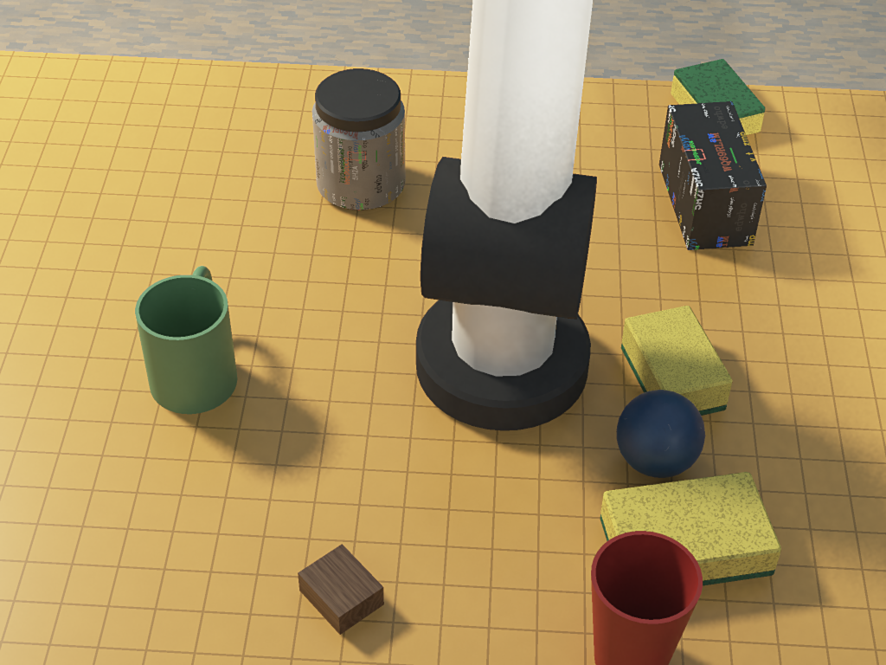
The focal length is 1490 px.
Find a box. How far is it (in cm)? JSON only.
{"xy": [711, 176], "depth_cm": 127.7}
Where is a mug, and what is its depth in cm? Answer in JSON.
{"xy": [189, 360], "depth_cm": 113.3}
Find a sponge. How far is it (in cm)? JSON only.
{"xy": [718, 89], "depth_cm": 143.1}
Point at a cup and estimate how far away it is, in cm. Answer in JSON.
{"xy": [642, 591], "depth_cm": 101.6}
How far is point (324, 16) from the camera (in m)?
2.604
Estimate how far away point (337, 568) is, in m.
1.051
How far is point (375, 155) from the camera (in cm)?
129.8
